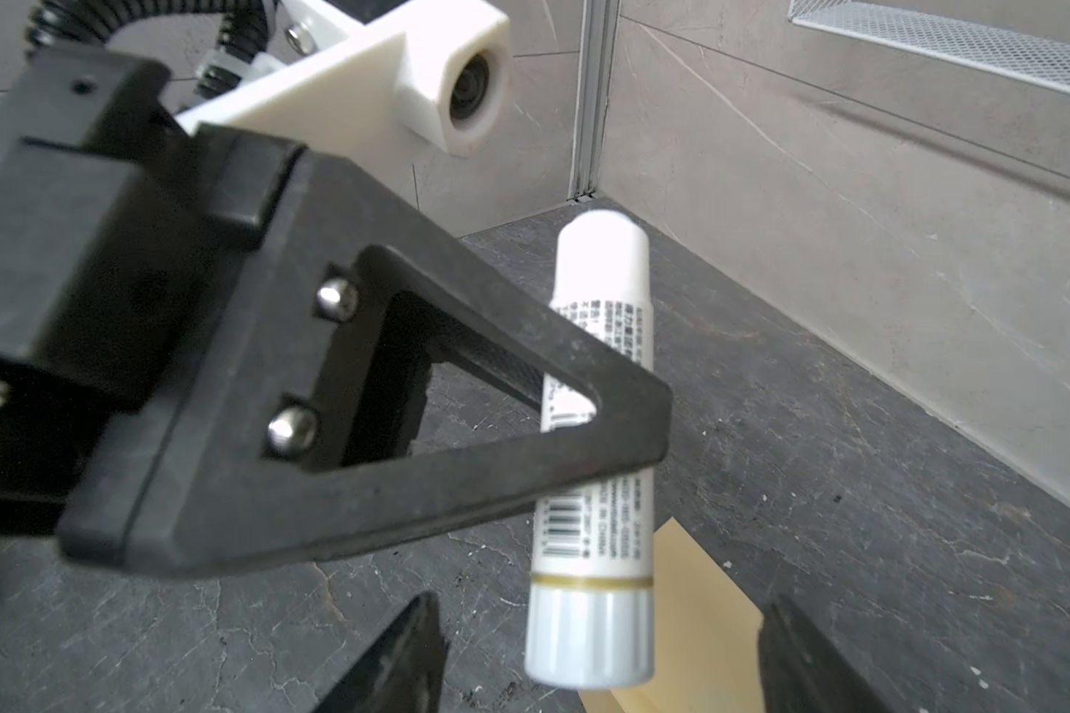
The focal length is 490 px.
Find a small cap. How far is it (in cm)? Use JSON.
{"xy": [603, 243], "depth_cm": 11.6}
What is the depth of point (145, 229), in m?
0.068
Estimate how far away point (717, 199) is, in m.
0.660
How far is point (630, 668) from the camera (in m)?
0.089
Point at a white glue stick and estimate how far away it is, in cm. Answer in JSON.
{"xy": [594, 575], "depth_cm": 9.0}
